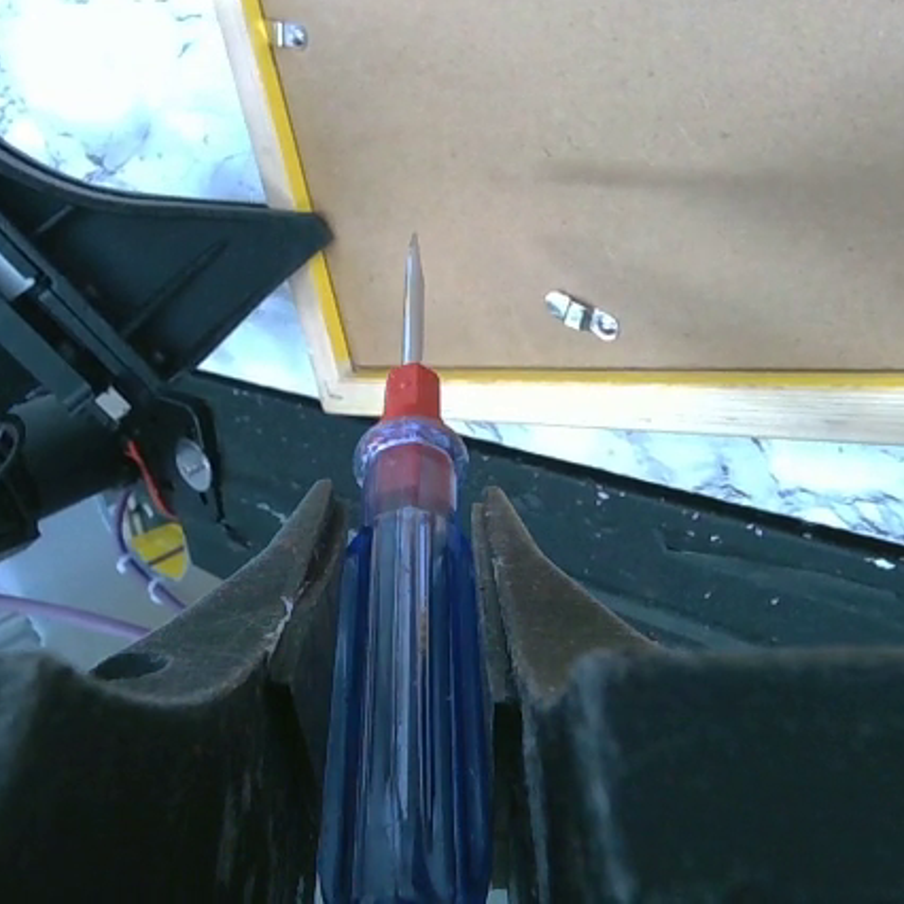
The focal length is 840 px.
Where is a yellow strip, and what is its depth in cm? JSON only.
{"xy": [716, 378], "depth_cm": 22.8}
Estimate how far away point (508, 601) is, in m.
0.092
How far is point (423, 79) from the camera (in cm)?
25.3
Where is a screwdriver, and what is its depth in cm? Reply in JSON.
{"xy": [408, 739], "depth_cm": 9.4}
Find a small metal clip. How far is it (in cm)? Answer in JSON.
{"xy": [578, 315], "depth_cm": 24.8}
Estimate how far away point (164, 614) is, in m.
0.539
